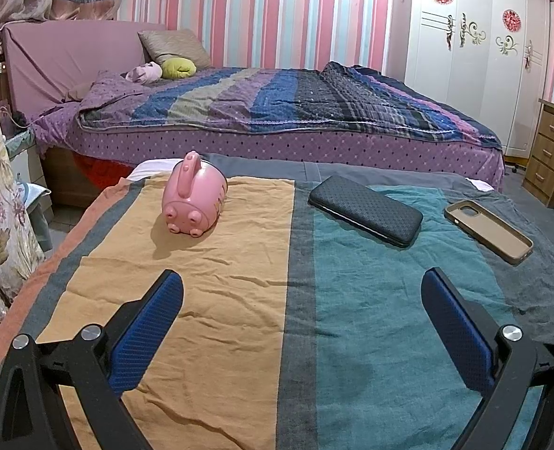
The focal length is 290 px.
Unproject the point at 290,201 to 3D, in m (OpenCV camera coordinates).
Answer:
(0.019, -0.033, 0.401)

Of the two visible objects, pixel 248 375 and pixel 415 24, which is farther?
pixel 415 24

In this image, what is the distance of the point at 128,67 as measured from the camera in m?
1.76

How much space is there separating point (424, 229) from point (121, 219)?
411 mm

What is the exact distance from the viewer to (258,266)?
1.000 feet

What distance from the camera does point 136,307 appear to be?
0.08 metres

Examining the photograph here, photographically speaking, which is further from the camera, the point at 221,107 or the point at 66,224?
the point at 66,224

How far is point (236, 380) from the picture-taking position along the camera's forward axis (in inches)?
7.72

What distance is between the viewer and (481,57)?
5.495 ft

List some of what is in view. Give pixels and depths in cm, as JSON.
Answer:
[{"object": "striped cloth", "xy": [215, 315], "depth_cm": 24.7}, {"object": "black case", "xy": [366, 210], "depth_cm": 37.2}, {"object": "white wardrobe", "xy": [465, 46], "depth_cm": 166.2}, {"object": "purple striped quilt", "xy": [291, 108], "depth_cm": 92.0}, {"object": "tan phone case", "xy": [487, 230], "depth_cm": 34.6}, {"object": "pink pig-shaped cup", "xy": [194, 197], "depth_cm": 31.7}]

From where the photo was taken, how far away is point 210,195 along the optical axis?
33.1cm

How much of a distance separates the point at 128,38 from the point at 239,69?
3.261 ft

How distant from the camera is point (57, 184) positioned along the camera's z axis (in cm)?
110.5

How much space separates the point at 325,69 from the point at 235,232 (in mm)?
2521

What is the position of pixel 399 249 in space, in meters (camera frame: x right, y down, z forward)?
(0.149, 0.032, 0.335)

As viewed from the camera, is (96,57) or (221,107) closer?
(221,107)

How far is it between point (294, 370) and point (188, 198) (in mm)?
210

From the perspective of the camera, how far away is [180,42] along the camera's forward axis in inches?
83.92
